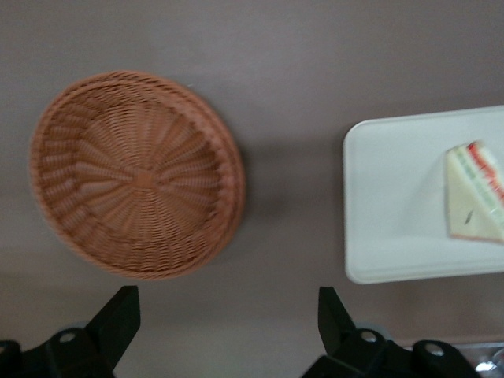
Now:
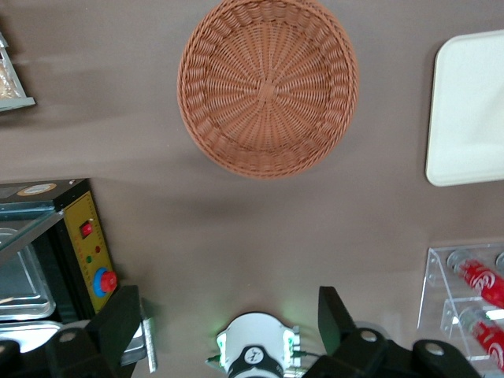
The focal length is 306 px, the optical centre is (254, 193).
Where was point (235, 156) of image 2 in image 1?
[112, 251]
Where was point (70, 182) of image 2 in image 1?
out of view
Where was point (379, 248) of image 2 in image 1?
[301, 348]
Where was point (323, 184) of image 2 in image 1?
[227, 278]
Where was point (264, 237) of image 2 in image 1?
[165, 333]
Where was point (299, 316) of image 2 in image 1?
out of view
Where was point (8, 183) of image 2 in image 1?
out of view
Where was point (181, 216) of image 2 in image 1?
[66, 308]
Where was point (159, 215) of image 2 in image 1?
[41, 307]
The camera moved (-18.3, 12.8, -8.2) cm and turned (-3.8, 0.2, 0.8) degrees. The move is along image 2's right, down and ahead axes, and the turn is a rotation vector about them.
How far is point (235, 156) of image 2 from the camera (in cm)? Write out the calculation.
In image 1: (112, 251)
Lens distortion: small
Without the rotation = (112, 251) rotated by (3.8, -0.2, -0.8) degrees = (113, 232)
Parallax in x = 113 - 235 = -122 px
Pixels from centre = 113 - 254 = -141 px
Depth = (focal length * move right - pixels from centre * move ahead) / parallax = (306 * (-18.3) - (-141) * (-8.2)) / (-122) = (-5599.8 - 1156.2) / (-122) = -6756 / (-122) = 55.4 cm
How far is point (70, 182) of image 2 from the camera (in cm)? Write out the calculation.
In image 1: out of view, so can't triangulate
Depth by eye ≈ 57.9 cm
